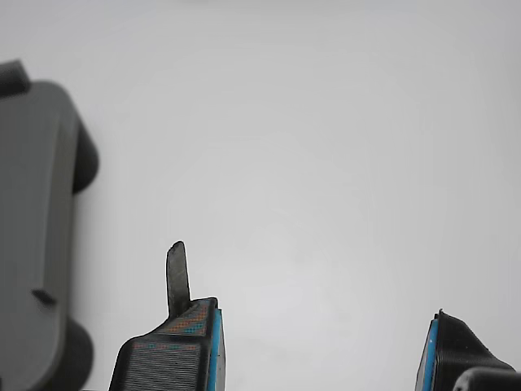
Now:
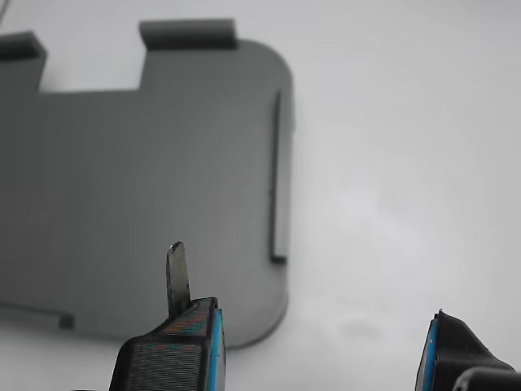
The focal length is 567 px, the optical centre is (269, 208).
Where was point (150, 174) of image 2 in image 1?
out of view
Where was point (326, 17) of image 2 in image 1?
[142, 57]
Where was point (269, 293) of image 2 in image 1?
[41, 334]
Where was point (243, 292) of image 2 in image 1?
[20, 334]
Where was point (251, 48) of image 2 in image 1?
[42, 90]
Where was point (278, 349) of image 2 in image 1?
out of view
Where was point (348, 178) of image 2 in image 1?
[154, 218]
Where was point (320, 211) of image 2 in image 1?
[125, 255]
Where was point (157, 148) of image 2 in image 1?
out of view
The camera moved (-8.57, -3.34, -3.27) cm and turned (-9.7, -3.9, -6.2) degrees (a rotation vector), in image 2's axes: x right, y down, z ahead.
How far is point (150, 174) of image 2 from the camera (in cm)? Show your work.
In image 1: out of view, so can't triangulate
Depth ≈ 28.4 cm
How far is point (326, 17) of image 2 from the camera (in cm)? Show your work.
In image 1: (142, 57)
Lens distortion: too large to triangulate
Depth ≈ 36.5 cm
